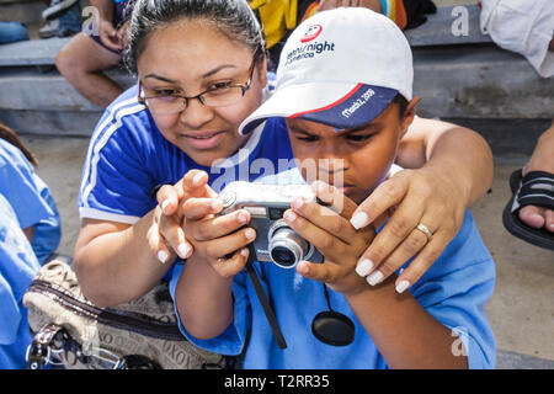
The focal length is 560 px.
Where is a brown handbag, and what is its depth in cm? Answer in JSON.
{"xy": [105, 328], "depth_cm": 75.0}
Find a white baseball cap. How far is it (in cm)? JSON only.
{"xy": [339, 70], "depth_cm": 62.4}
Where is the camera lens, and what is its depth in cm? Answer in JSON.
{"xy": [287, 245], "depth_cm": 53.5}
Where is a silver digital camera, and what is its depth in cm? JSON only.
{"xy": [271, 221], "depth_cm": 56.2}
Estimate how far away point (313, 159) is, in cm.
64.8
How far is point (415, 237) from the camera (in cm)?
54.1
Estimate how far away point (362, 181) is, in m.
0.644
